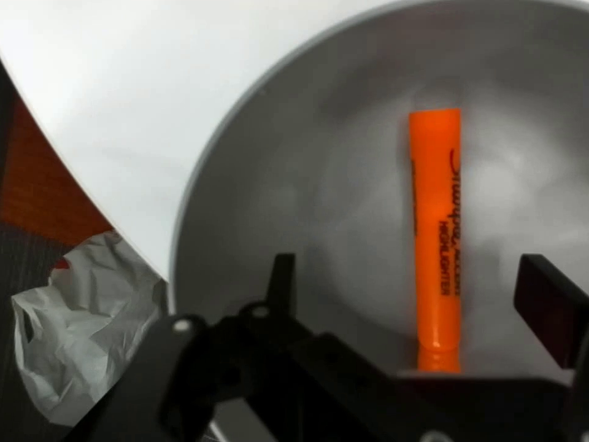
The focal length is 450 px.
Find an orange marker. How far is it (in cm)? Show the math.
Location: (433, 123)
Edges: (415, 240), (459, 240)
Size in the image = 459 − 415 = 44 px
Actual size ≈ 1.5 cm
Distance = focal length × actual size / size in the image = 450 × 1.5 / 44 = 15.3 cm
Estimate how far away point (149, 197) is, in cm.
19.5
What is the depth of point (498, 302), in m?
0.188
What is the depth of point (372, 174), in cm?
18.1
